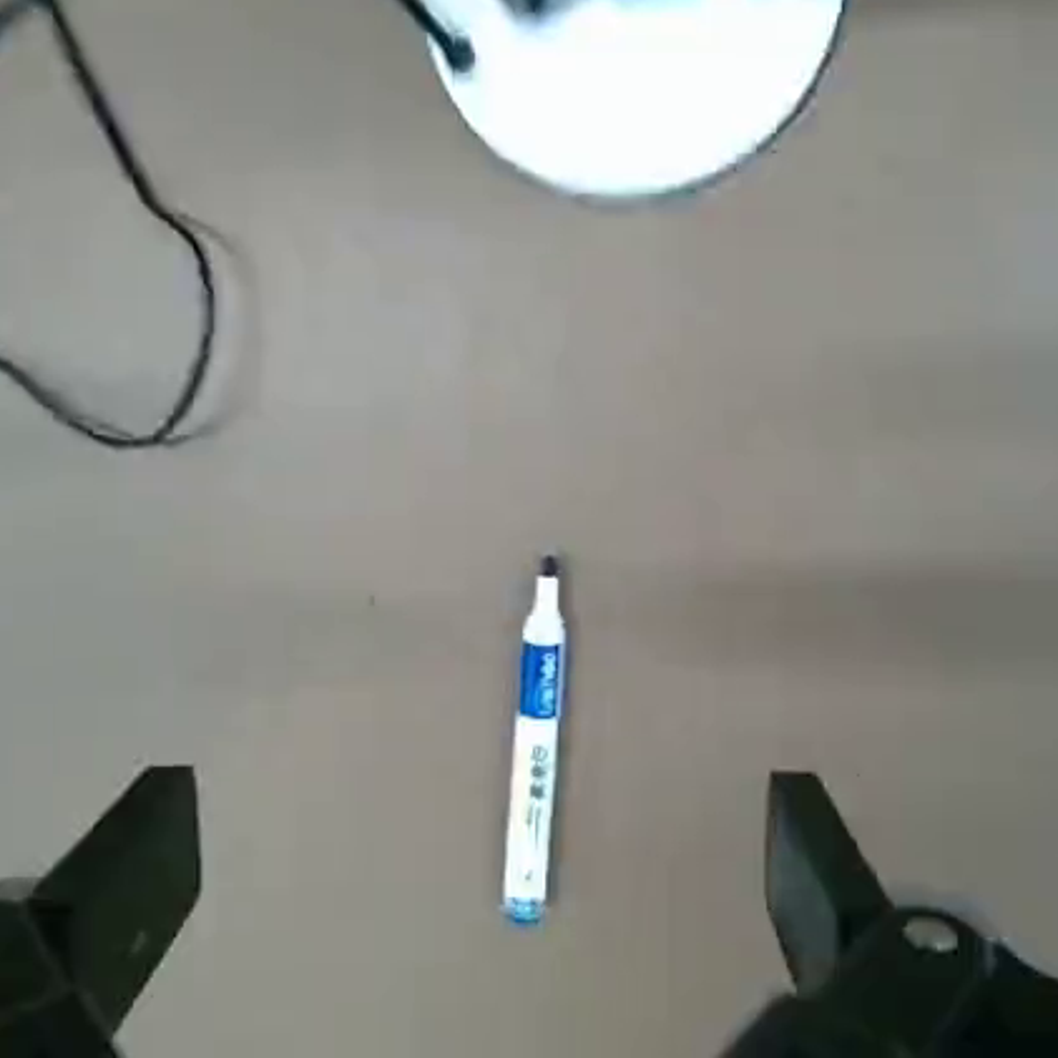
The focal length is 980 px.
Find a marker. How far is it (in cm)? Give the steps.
Location: (531, 787)
Opposite edges: (522, 923), (550, 555)
Span in pixels = sqrt((550 - 522)^2 + (923 - 555)^2) = 369 px
Real span: about 13.6 cm
Depth = focal length * real span / span in pixels = 980 * 13.6 / 369 = 36.1 cm
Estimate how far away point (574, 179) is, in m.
0.333
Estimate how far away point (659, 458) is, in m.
0.345
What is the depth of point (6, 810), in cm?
40.4
